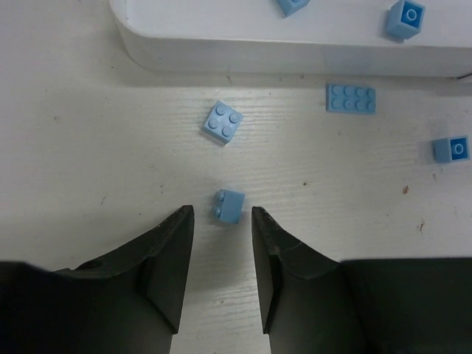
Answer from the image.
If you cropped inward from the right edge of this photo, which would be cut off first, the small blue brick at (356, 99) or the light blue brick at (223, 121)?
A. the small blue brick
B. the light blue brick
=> A.
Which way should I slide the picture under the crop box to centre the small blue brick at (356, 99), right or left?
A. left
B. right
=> A.
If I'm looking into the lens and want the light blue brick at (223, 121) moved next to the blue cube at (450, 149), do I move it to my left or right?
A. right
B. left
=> B.
